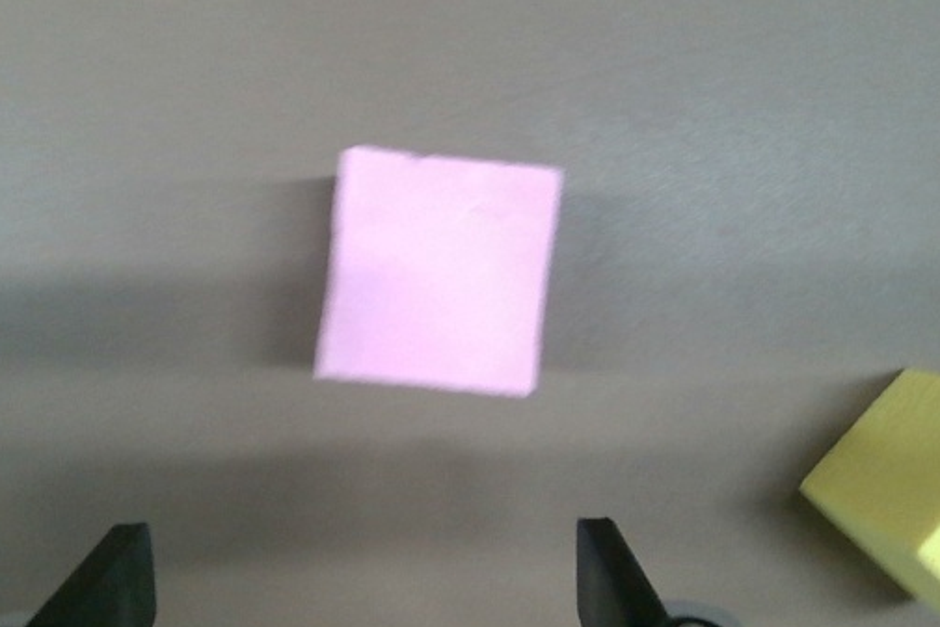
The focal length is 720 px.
**Which way in the image would the pink block at pixel (442, 240) need to slide to cover the yellow block at pixel (914, 482), left or right?**
right

**Which horizontal direction in the image must a gripper holding the pink block at pixel (442, 240) go to deliver it to the yellow block at pixel (914, 482), right or left?**
right

